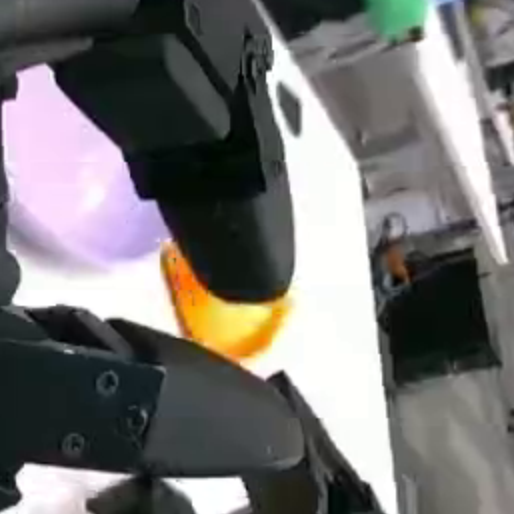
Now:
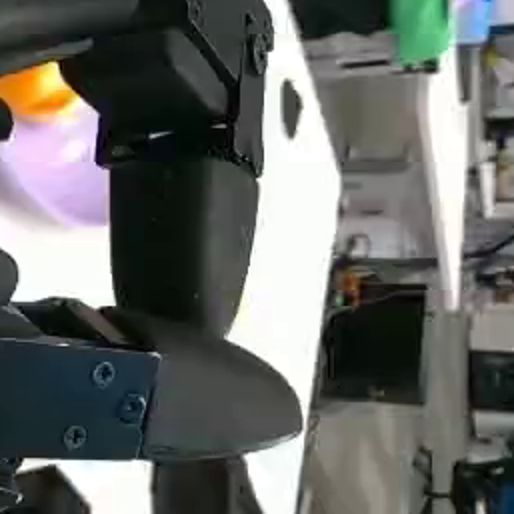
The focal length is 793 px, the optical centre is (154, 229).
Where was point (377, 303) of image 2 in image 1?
[427, 276]
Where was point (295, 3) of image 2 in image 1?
[268, 7]
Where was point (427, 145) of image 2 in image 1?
[433, 109]
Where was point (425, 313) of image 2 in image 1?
[478, 275]
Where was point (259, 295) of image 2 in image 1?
[306, 292]
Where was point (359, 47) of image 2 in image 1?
[341, 34]
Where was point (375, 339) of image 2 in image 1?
[435, 312]
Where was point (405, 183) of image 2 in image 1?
[422, 152]
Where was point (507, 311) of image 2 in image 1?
out of view
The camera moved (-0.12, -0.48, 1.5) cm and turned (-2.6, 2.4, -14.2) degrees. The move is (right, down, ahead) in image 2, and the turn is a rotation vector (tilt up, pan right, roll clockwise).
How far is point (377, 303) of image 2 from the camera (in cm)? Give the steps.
In image 1: (427, 276)
Lens distortion: small
Without the rotation = (427, 276) rotated by (2.6, -2.4, 14.2) degrees = (375, 300)
Shift in y = 300 - 303 = -3 px, too small to triangulate
Depth ≈ 242.8 cm
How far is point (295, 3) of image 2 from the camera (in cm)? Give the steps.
In image 1: (268, 7)
Lens distortion: small
Without the rotation = (268, 7) rotated by (2.6, -2.4, 14.2) degrees = (291, 1)
Shift in x = 291 - 295 = -4 px, too small to triangulate
Depth ≈ 101.1 cm
